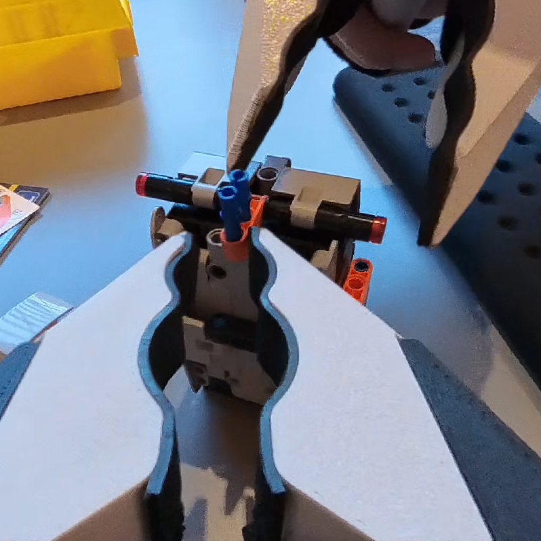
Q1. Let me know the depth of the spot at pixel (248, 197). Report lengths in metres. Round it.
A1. It's about 0.15 m away.

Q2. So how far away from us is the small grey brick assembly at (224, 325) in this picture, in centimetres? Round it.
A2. Looks like 18 cm.

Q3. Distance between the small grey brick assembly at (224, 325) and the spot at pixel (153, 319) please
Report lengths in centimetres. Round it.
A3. Close to 8 cm.

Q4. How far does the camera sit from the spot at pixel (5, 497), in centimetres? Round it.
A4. Roughly 7 cm.

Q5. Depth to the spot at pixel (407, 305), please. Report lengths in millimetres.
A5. Roughly 281 mm from the viewpoint.

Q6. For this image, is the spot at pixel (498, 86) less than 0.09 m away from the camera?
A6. Nope

